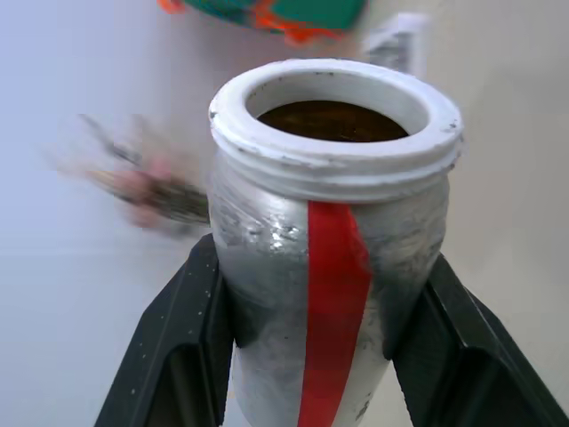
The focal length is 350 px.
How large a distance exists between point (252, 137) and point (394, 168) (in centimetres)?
2.2

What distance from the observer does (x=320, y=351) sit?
69 millimetres

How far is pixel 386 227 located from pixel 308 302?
1.9 centimetres

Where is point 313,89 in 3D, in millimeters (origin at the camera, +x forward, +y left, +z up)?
(70, -6, 25)

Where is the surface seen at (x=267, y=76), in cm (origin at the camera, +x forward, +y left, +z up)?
(6.6, 0.3, 2.6)

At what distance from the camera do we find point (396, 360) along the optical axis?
8.1 centimetres

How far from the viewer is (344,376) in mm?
75

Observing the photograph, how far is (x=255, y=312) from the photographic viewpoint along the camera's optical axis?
0.067 meters

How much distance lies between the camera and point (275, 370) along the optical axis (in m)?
0.076

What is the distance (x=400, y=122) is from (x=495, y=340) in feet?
0.143

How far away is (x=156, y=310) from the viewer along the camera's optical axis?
0.064m

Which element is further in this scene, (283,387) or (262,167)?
(283,387)

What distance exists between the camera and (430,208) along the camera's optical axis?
6.0 centimetres

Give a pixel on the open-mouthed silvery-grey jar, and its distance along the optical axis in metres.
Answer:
(329,241), 0.056 metres

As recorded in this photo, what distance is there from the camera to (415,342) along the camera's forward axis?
0.072 meters
